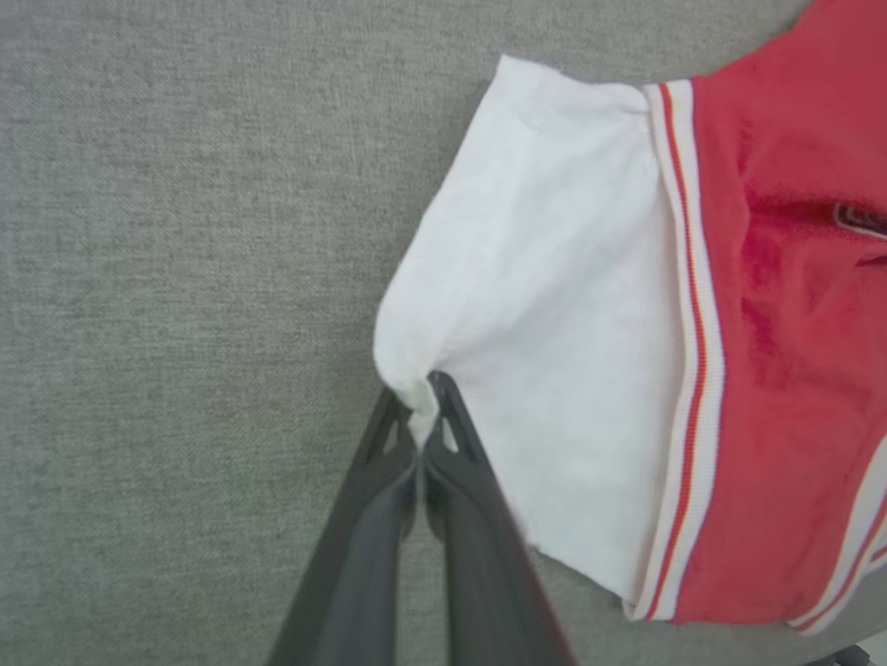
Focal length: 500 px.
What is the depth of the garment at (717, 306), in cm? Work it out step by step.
Real span ≈ 18.0 cm
Edge pixels: (717, 72), (717, 621)
Span in pixels = 621 - 72 = 549 px
Depth = focal length * real span / span in pixels = 500 * 18.0 / 549 = 16.4 cm
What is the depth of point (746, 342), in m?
0.158
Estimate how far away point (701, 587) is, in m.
0.154
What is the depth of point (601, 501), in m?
0.149
